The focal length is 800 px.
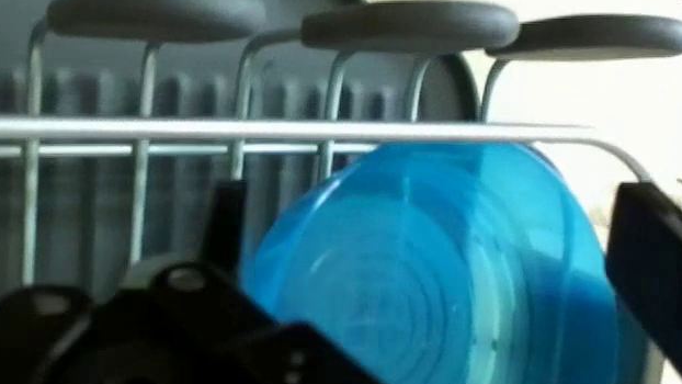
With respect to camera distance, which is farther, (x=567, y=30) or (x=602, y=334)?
(x=602, y=334)

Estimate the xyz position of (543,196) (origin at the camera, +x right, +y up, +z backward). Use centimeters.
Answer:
(6.4, -0.1, -26.3)

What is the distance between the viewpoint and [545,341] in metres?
0.287

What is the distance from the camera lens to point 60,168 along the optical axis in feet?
0.810

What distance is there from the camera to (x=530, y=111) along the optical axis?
36.2 cm

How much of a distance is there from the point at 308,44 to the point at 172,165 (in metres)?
0.084

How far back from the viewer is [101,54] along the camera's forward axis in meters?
0.247

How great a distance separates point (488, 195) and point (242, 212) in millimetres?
148

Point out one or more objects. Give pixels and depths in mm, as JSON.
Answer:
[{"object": "blue bowl", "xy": [416, 281], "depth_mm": 281}, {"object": "top rail", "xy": [65, 130], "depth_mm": 150}]

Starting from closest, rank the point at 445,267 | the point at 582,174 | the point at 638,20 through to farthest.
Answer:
1. the point at 638,20
2. the point at 445,267
3. the point at 582,174

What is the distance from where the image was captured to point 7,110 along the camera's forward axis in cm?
23.8

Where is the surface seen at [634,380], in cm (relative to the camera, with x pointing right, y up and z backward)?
(8.8, -5.6, -25.5)

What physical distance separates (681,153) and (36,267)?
0.317 m

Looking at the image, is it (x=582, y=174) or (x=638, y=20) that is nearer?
(x=638, y=20)

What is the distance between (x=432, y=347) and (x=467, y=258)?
0.033 m

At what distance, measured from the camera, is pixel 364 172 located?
26.6 centimetres

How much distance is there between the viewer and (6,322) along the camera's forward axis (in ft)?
0.348

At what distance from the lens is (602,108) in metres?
0.384
